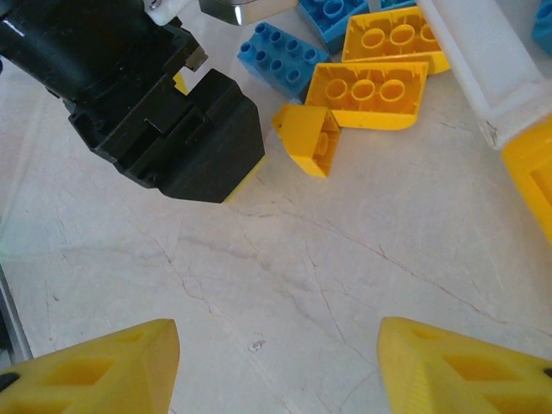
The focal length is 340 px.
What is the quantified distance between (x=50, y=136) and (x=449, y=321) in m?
0.392

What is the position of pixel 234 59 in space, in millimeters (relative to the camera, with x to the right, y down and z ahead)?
(-30, -118, 267)

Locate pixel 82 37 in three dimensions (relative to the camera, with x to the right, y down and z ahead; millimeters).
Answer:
(-70, -63, 124)

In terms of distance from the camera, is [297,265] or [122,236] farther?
[122,236]

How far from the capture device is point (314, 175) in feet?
0.684

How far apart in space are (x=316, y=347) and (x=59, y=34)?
184 mm

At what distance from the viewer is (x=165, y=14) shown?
139mm

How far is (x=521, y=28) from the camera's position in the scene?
0.589ft

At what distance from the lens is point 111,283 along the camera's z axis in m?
0.264

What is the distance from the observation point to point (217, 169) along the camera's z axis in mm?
166

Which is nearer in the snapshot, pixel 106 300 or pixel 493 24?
pixel 493 24

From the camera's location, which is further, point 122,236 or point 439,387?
point 122,236

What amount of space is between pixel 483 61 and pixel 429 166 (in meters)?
0.056

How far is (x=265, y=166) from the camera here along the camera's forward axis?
0.230 m

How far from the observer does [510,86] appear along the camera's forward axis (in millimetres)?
139

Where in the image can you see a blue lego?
[283,56]

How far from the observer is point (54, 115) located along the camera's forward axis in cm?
35.9

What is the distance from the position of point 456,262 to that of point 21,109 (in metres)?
0.467
